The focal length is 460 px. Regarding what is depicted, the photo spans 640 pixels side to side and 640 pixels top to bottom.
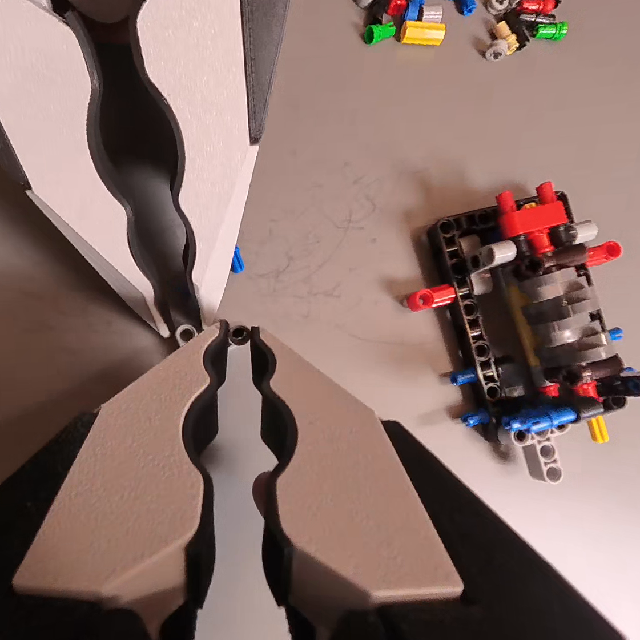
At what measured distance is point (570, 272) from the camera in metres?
0.175

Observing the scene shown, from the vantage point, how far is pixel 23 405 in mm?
145

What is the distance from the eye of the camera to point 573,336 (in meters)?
0.172

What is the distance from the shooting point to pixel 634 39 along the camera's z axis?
0.799ft

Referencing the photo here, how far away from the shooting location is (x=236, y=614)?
15.0cm

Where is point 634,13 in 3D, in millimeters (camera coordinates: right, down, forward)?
(132, -131, 246)

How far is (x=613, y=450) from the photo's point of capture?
20.1cm

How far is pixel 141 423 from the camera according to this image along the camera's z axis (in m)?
0.086

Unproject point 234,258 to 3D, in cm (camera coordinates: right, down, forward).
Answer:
(-3.4, -2.2, 17.2)

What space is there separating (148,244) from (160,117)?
0.051 m

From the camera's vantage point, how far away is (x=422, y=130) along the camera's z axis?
208 millimetres

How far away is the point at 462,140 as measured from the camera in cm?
21.2

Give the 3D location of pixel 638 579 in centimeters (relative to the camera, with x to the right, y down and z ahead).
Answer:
(12.0, 10.3, 19.3)
